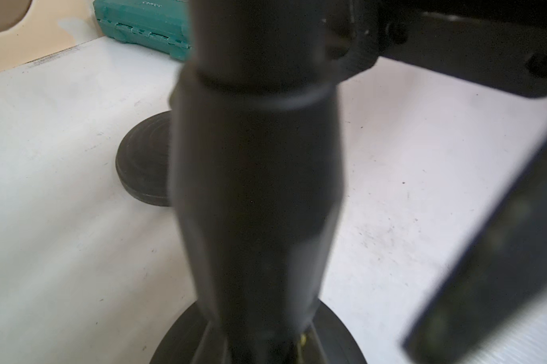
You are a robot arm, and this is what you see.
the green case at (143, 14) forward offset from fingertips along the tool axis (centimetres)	37.4
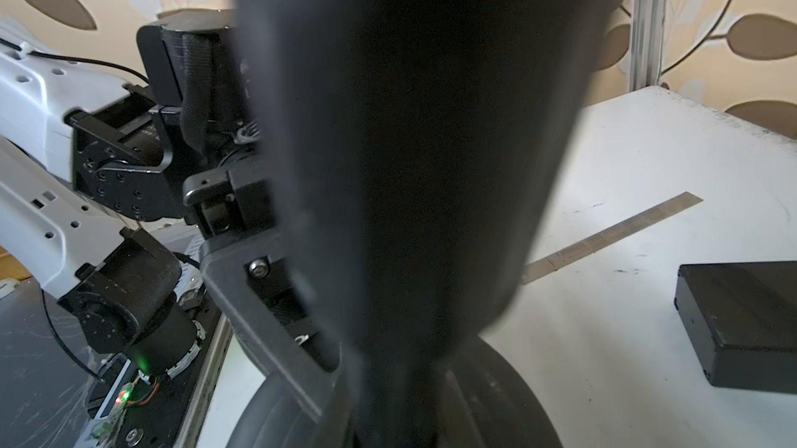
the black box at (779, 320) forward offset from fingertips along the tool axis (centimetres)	10.4
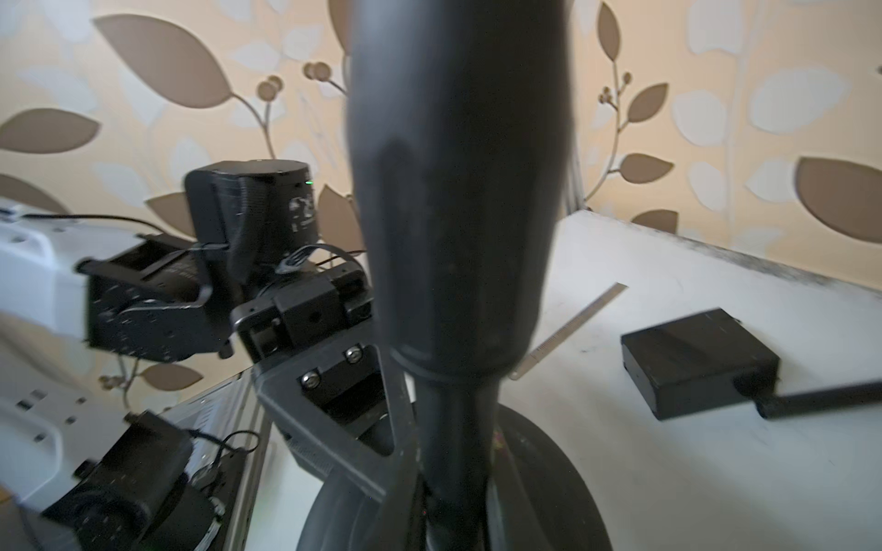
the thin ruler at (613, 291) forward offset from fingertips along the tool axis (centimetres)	32.9
